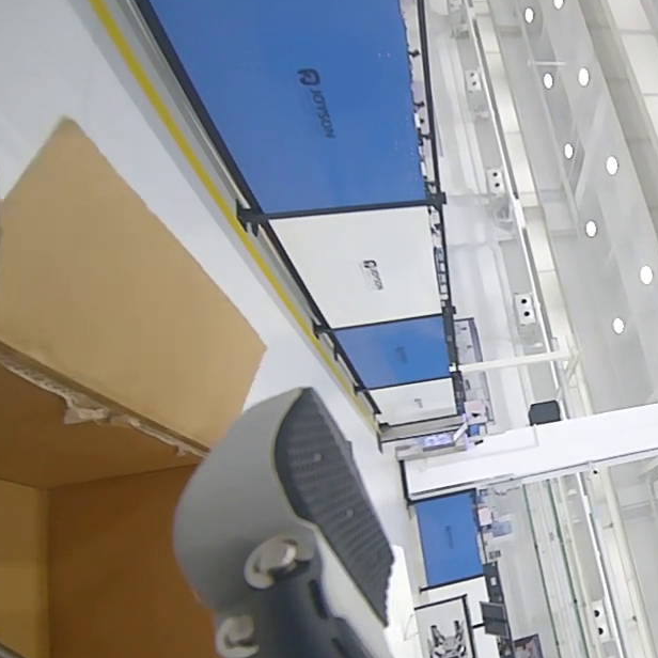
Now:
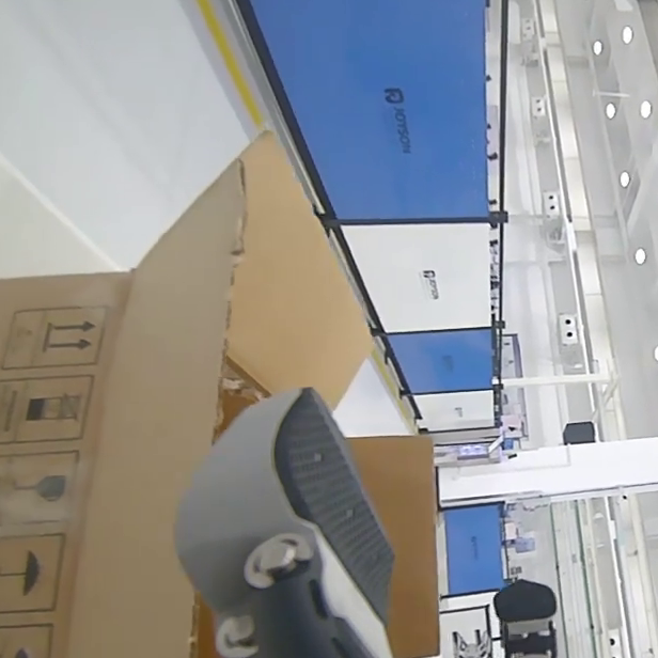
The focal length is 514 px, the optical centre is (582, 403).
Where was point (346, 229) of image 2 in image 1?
[275, 223]
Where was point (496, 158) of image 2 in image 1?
[429, 138]
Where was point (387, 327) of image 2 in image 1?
[332, 322]
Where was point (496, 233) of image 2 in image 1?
[437, 216]
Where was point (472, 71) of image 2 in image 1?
[394, 46]
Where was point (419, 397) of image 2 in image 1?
[375, 392]
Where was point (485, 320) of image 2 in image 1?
[435, 307]
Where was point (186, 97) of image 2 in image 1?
[81, 96]
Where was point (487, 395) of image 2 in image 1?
[446, 383]
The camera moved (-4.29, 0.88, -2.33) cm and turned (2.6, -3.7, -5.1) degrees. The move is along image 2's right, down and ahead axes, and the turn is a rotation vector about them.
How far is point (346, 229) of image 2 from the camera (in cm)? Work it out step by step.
Match in image 1: (275, 223)
Lens distortion: too large to triangulate
Depth ≈ 299.4 cm
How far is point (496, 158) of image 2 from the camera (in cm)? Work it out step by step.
Match in image 1: (429, 138)
Lens distortion: too large to triangulate
Depth ≈ 264.8 cm
